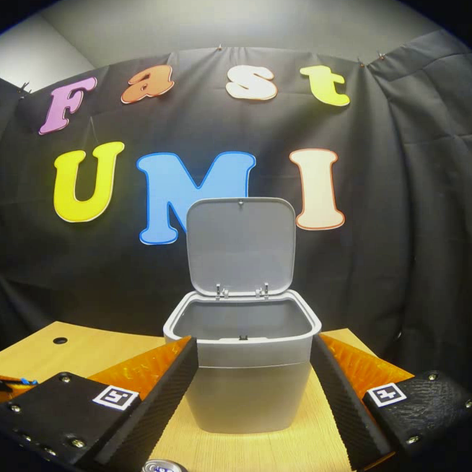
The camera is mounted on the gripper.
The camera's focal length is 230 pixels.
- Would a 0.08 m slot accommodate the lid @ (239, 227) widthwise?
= No.
